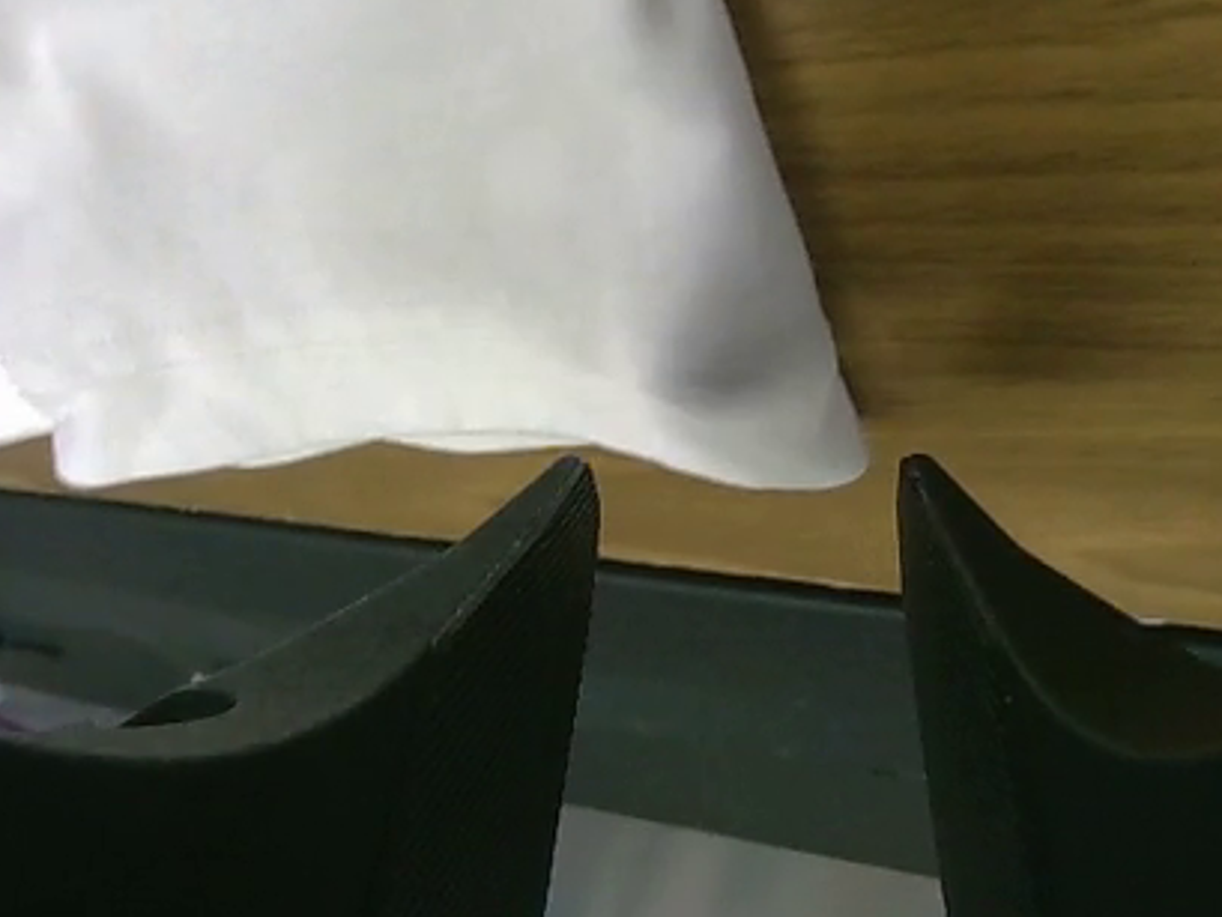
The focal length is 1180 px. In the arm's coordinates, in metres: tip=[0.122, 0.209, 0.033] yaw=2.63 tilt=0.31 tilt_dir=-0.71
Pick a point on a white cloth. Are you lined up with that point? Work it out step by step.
White cloth: at (285, 79)
Going straight down, the gripper lands at: (773, 405)
Offset right in the picture ≈ -0.067 m
Offset up in the picture ≈ 0.036 m
Picture right, in the arm's axes = (cos(yaw), sin(yaw)) = (cos(2.63), sin(2.63)) = (-0.872, 0.490)
Picture up, in the arm's axes = (-sin(yaw), cos(yaw)) = (-0.490, -0.872)
Move = offset right · picture right + offset up · picture up = -0.067 · (-0.872, 0.490) + 0.036 · (-0.490, -0.872) = (0.041, -0.064) m
Target = tip + move = (0.122, 0.209) + (0.041, -0.064) = (0.163, 0.145) m
Distance to move = √(0.041² + (-0.064)²) = 0.076 m
Lined up (within 0.02 m)? 0.076 ≥ 0.02, so no
